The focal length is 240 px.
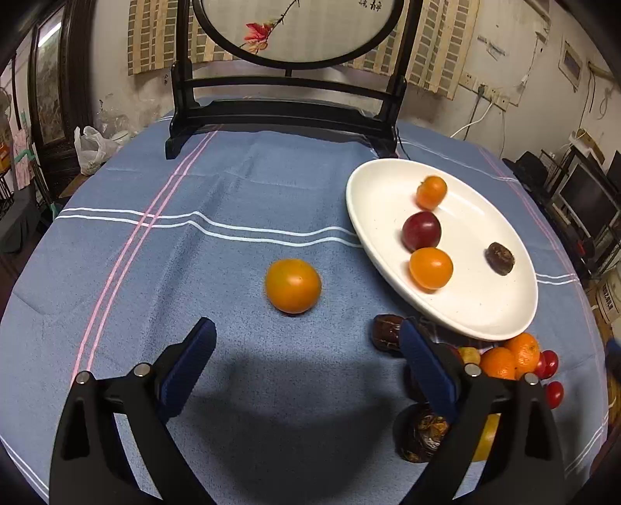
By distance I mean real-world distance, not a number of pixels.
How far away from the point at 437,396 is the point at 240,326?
12.9cm

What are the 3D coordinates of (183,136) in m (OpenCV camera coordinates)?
(-0.199, -0.191, 0.311)

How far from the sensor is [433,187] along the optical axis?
24.0 cm

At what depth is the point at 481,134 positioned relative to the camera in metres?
0.869

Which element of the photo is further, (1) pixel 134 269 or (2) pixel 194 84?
(2) pixel 194 84

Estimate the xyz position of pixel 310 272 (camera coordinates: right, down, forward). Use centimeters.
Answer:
(0.2, 1.1, 15.8)

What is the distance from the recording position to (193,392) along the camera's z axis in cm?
12.0

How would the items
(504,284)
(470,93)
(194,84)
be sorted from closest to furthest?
1. (504,284)
2. (194,84)
3. (470,93)

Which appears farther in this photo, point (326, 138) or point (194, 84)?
point (326, 138)

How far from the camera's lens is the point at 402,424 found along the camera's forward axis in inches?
4.78

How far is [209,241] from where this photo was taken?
198 millimetres

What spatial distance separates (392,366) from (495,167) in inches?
24.83

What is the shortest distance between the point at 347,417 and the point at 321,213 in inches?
7.34

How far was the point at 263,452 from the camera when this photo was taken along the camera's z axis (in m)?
0.104

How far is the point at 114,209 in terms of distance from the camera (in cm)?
20.5

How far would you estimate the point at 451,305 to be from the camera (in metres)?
0.182

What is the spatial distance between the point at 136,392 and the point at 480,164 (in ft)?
2.262

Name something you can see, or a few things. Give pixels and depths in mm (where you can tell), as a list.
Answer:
- decorative round embroidered screen [299,27]
- plastic bag [92,147]
- blue striped tablecloth [241,187]: 254 mm
